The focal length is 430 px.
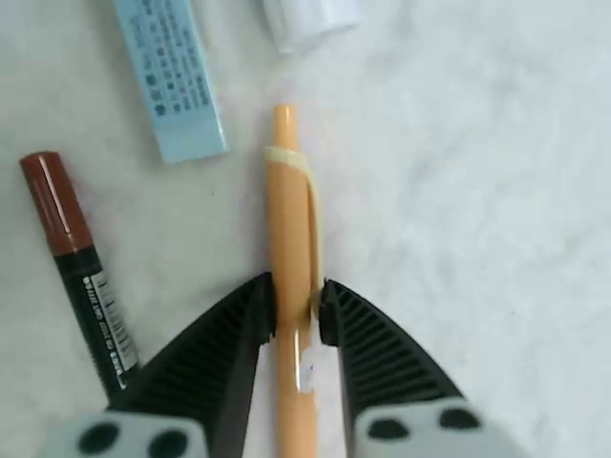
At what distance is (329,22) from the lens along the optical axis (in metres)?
0.123

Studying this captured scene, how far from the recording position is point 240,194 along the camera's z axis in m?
0.141

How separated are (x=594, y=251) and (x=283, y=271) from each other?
4.37 inches

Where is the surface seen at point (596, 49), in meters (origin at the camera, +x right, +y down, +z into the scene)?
(0.090, -0.058, 0.137)

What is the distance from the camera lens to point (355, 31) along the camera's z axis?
0.433 feet

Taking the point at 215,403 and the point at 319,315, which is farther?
the point at 319,315

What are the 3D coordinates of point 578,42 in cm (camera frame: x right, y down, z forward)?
(8.3, -5.9, 13.6)

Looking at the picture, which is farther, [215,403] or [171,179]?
[171,179]

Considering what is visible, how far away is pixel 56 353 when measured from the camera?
145mm

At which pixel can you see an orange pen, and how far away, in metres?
[288, 209], 0.135 metres

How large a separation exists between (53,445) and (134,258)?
0.252 ft

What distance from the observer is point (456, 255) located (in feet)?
0.499

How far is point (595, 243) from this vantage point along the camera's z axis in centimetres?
15.3

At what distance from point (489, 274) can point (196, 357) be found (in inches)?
4.17

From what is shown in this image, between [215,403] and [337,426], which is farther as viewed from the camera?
[337,426]

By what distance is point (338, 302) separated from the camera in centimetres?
12.2

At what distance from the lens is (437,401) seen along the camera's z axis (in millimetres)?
85

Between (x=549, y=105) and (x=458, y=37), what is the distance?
38mm
